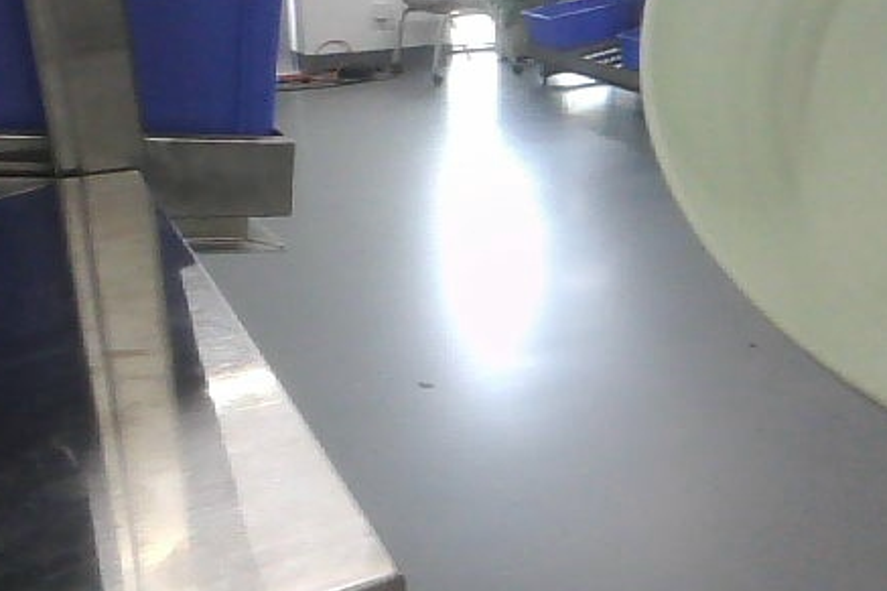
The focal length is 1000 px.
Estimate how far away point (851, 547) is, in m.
1.587
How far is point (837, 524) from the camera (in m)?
1.628
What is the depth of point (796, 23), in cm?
25.4
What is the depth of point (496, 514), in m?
1.694
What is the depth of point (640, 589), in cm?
149.7
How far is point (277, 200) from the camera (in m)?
0.880
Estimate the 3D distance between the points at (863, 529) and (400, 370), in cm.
102.1
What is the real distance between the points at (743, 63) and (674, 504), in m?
1.519
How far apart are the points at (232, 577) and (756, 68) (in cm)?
21.2
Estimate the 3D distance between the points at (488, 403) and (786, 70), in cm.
180.6
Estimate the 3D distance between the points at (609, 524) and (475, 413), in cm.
47.8
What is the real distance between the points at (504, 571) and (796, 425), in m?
0.716
